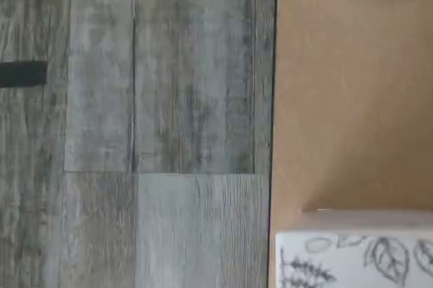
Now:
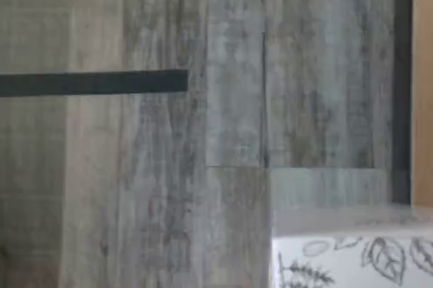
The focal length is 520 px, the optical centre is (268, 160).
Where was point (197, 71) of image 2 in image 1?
[58, 62]
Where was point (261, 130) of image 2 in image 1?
[129, 129]
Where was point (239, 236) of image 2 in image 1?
[101, 252]
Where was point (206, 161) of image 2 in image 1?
[65, 165]
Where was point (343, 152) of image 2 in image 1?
[221, 155]
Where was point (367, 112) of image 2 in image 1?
[249, 110]
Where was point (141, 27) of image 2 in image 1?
out of view
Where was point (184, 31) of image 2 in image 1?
[45, 17]
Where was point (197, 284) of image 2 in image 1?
out of view
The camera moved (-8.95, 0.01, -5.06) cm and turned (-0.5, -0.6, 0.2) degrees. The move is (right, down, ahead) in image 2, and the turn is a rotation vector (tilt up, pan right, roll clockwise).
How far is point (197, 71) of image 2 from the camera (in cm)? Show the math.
Same point in image 1: (58, 62)
Lens distortion: small
Corrected for the turn = (58, 62) rotated by (0.5, 0.6, -0.2) degrees = (64, 58)
Shift in x = 64 − 197 = -133 px
Pixels from centre = 64 − 268 = -204 px
Depth = (focal length × move right − pixels from centre × move ahead) / shift = (520 × (-8.95) − (-204) × (-5.06)) / (-133) = (-4654 − 1032.24) / (-133) = -5686.24 / (-133) = 42.8 cm
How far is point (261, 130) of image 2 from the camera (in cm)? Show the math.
Same point in image 1: (129, 129)
Lens distortion: small
Corrected for the turn = (129, 129) rotated by (0.5, 0.6, -0.2) degrees = (135, 125)
Shift in x = 135 − 261 = -126 px
Pixels from centre = 135 − 268 = -133 px
Depth = (focal length × move right − pixels from centre × move ahead) / shift = (520 × (-8.95) − (-133) × (-5.06)) / (-126) = (-4654 − 672.98) / (-126) = -5326.98 / (-126) = 42.3 cm
